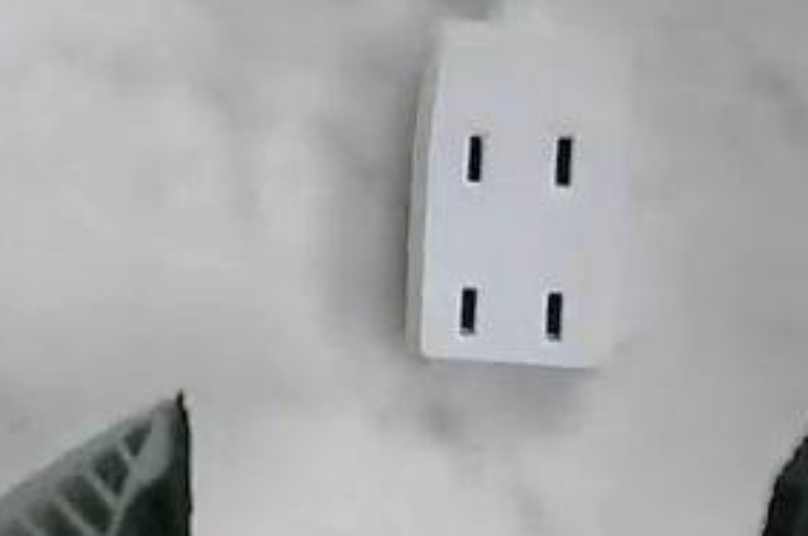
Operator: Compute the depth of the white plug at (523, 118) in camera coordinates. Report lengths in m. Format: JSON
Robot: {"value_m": 0.178}
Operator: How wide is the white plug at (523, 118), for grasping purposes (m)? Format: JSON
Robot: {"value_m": 0.028}
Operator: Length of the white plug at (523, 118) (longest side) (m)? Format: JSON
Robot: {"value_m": 0.047}
